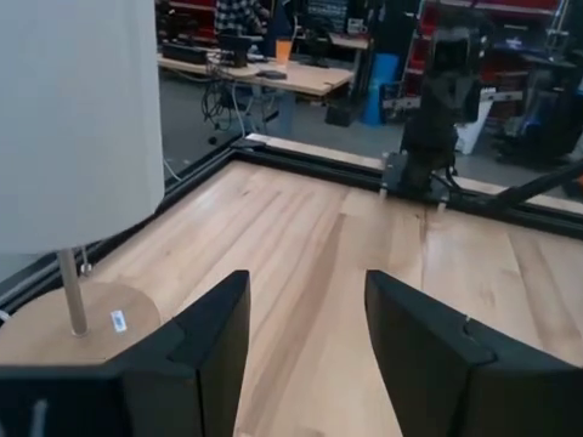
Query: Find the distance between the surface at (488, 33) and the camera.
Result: The depth is 52.7 centimeters.
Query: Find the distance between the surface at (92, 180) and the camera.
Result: The depth is 22.1 centimeters.
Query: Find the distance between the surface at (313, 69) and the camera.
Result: The depth is 230.5 centimeters.
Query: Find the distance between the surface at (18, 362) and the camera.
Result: The depth is 29.6 centimeters.
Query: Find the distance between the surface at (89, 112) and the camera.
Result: The depth is 20.6 centimeters.
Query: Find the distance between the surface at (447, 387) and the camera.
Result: The depth is 6.6 centimeters.
